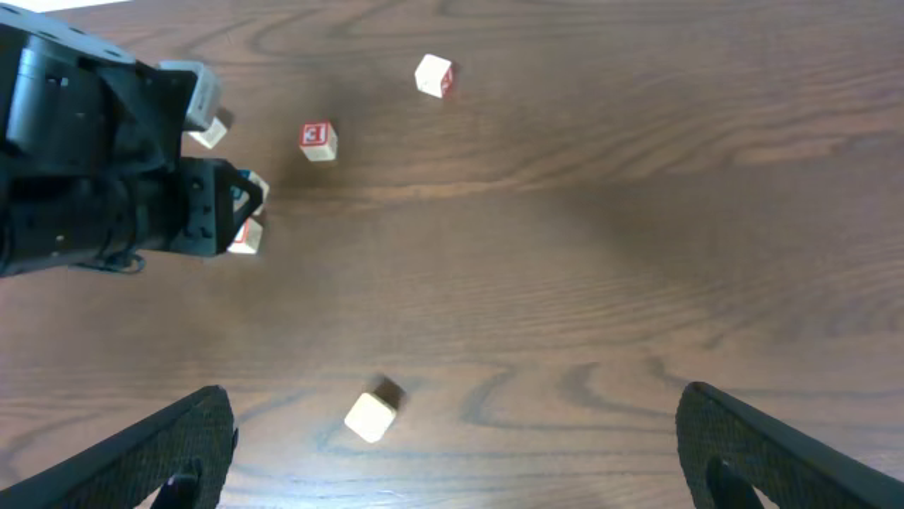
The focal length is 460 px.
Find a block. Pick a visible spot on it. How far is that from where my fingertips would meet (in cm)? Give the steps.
Where the fingertips would meet: pixel (446, 420), depth ≈ 9.5 cm
Block: pixel (434, 77), depth ≈ 49.3 cm
Forward = object depth - fingertip depth = 49.3 - 9.5 = 39.8 cm
Right of the fingertips ≈ -1.4 cm
Down from the fingertips ≈ -22.4 cm
Total distance = √(forward² + right² + down²) = √(39.8² + (-1.4)² + (-22.4)²) = 45.7 cm
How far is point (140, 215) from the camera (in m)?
0.27
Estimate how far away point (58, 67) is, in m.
0.20
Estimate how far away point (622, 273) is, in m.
0.44
